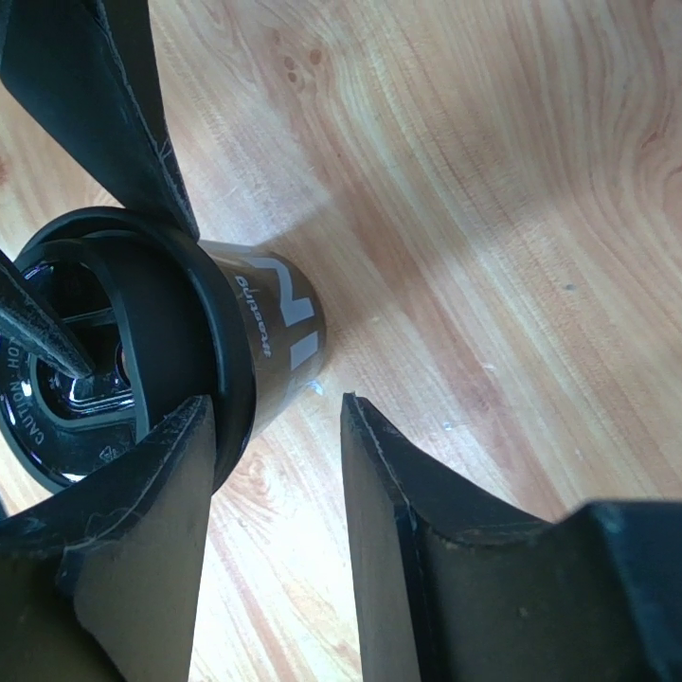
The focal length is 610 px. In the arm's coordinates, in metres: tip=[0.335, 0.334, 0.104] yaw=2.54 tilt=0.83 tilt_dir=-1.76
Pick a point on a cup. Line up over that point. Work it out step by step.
Cup: at (278, 319)
Where the gripper would land: (376, 350)
Error right in the image ~ -0.019 m
Error up in the image ~ 0.016 m
Image right, in the arm's axes = (cos(yaw), sin(yaw)) = (cos(2.54), sin(2.54)) = (-0.824, 0.566)
Image up, in the arm's axes = (-sin(yaw), cos(yaw)) = (-0.566, -0.824)
Move = error right * image right + error up * image up = -0.019 * (-0.824, 0.566) + 0.016 * (-0.566, -0.824) = (0.007, -0.024) m
Target = tip + move = (0.335, 0.334) + (0.007, -0.024) = (0.342, 0.310) m
Distance to move = sqrt(0.007**2 + (-0.024)**2) = 0.025 m
Already lined up (within 0.02 m)? 0.025 >= 0.02, so no
